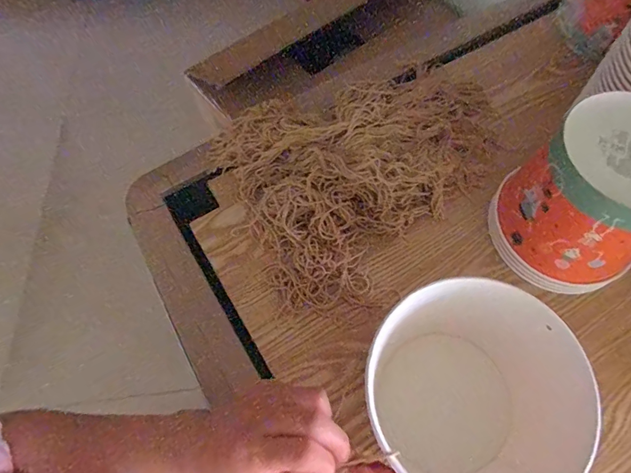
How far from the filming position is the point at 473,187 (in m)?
0.510

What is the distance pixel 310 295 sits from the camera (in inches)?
17.89

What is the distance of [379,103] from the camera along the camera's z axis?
50.9 centimetres

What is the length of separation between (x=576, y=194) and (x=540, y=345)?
0.148 m

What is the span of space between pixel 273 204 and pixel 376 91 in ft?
0.655

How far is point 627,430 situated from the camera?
1.255ft

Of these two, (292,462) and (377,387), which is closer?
(292,462)

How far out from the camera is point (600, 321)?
0.432m

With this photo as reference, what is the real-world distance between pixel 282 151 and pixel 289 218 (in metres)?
0.085

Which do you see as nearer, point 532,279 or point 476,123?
point 532,279

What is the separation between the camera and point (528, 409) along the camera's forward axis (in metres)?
0.371

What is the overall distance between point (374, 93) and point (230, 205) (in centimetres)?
22.7

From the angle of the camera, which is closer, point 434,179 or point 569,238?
point 569,238

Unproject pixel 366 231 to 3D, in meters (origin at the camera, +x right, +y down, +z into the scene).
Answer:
(0.058, -0.005, 0.468)

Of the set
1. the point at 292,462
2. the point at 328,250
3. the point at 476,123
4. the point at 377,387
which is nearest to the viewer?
the point at 292,462

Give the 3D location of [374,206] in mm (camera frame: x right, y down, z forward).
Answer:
(67, -34, 465)

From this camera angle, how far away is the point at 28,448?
340mm

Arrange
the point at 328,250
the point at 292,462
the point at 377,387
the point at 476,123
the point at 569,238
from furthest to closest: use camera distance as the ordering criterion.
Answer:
the point at 476,123, the point at 328,250, the point at 377,387, the point at 569,238, the point at 292,462

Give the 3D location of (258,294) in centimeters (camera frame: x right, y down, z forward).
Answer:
(-6.2, 6.3, 46.3)

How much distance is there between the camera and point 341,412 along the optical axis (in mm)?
407

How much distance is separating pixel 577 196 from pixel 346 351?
267 mm

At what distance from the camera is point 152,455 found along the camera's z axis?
0.351 meters

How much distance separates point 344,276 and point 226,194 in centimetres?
17.7
